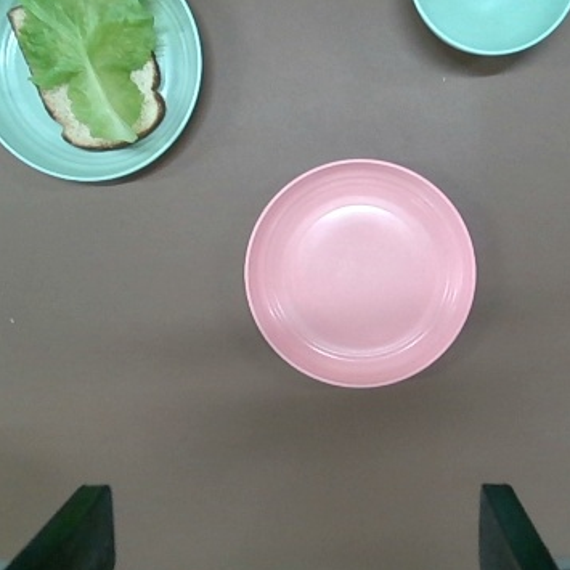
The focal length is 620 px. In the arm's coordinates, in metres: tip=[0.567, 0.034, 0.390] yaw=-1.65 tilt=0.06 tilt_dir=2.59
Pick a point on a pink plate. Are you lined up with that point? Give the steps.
Pink plate: pixel (362, 275)
Spot straight below the gripper: (338, 271)
Offset right in the picture ≈ 0.020 m
Offset up in the picture ≈ -0.004 m
Picture right, in the arm's axes = (cos(yaw), sin(yaw)) = (cos(-1.65), sin(-1.65)) = (-0.079, -0.997)
Picture up, in the arm's axes = (-sin(yaw), cos(yaw)) = (0.997, -0.079)
Move = offset right × picture right + offset up × picture up = 0.020 × (-0.079, -0.997) + (-0.004) × (0.997, -0.079) = (-0.006, -0.020) m
Target = tip + move = (0.567, 0.034) + (-0.006, -0.020) = (0.561, 0.014) m
Length of the move = √((-0.006)² + (-0.020)²) = 0.021 m
Lined up (within 0.02 m)? 0.021 ≥ 0.02, so no
